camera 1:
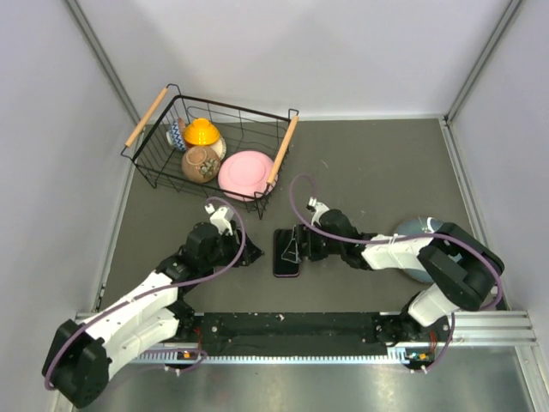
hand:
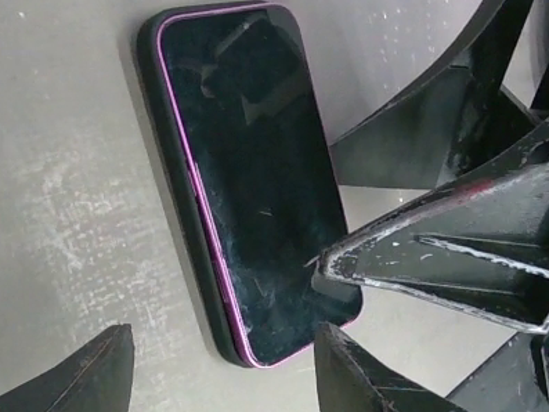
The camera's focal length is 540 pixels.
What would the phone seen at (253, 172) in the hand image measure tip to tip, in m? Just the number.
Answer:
0.151
